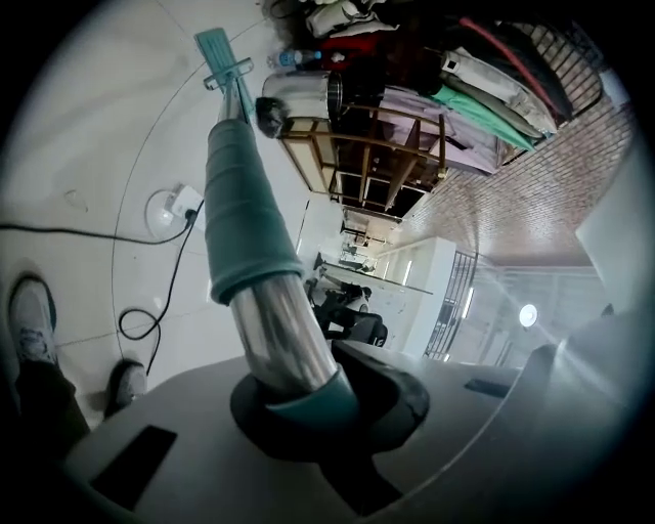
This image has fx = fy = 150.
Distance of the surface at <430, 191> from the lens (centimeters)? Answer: Approximately 111.2 centimeters.
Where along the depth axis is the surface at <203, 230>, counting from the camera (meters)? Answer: Depth: 0.413 meters.
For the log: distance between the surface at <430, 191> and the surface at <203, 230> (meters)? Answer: It's about 1.543 meters.
